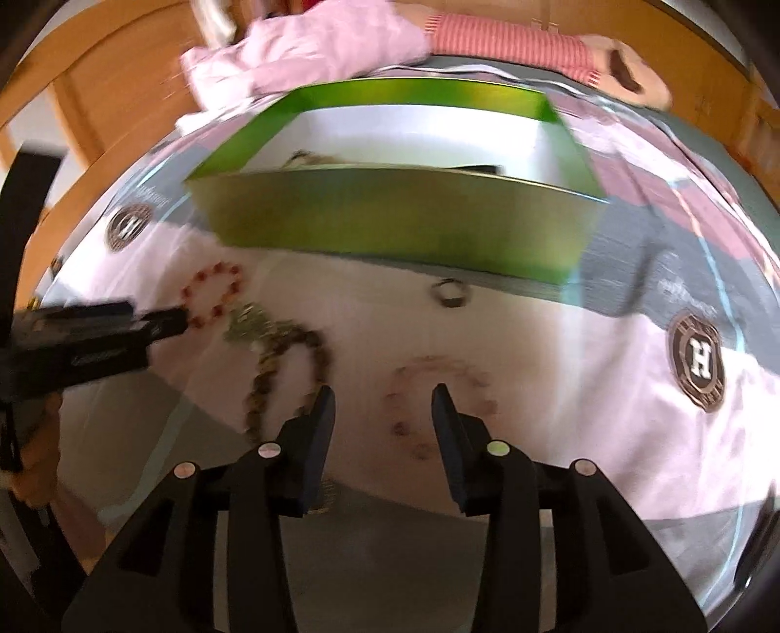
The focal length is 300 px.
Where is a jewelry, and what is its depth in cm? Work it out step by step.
Location: (437, 291)
Endpoints: (431, 293), (470, 293)
Apparent span = 470 - 431 = 39 px
Real span: about 2.4 cm
Depth = focal length * real span / apparent span = 300 * 2.4 / 39 = 18.5 cm
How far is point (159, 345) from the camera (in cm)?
18.1
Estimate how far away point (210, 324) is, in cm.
18.6
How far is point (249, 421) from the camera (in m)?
0.148
